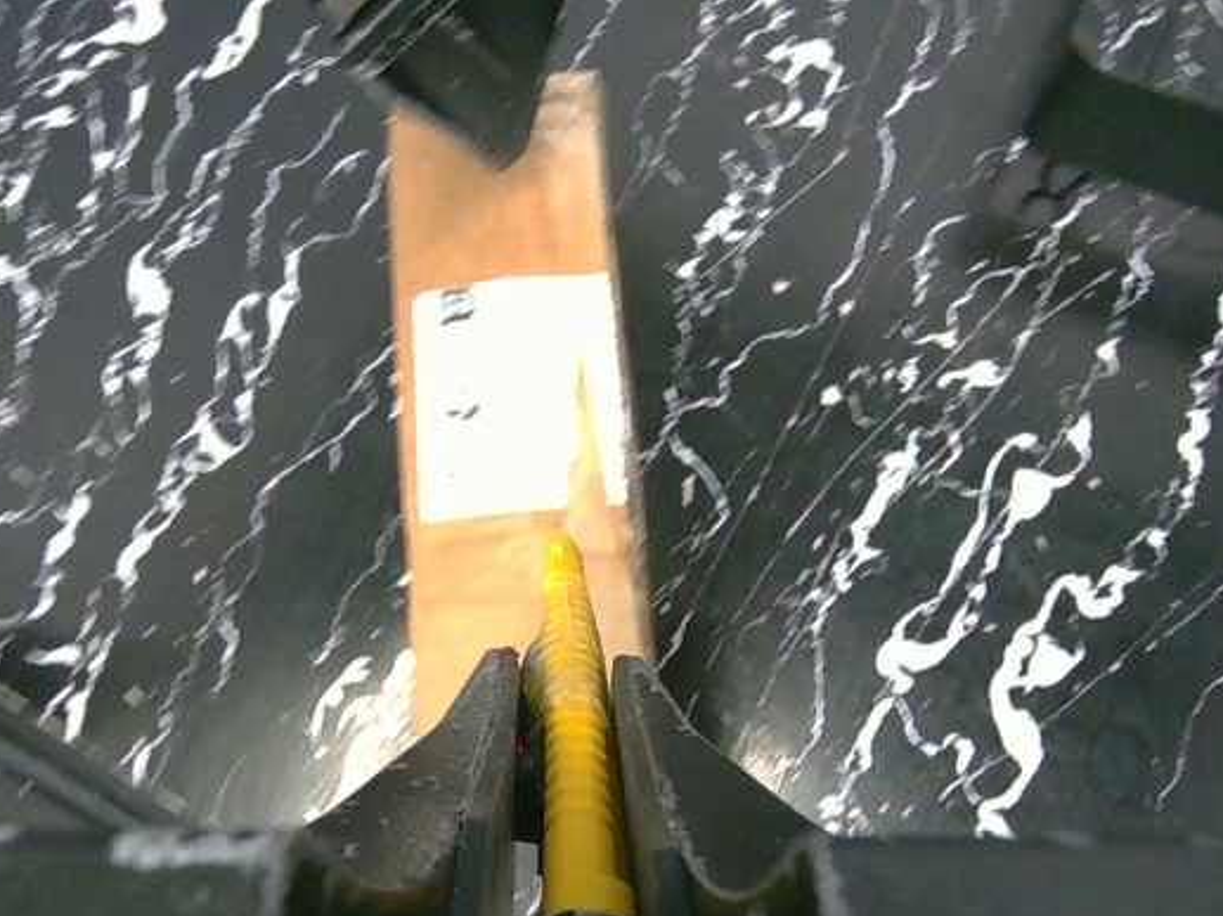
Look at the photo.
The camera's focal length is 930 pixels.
What does the white label measure across? 66 mm.
Give the depth of the white label relative to the camera. 291 mm.
Tell me the distance between the white label at x=507, y=391 and the utility knife at x=576, y=796. 200 mm.
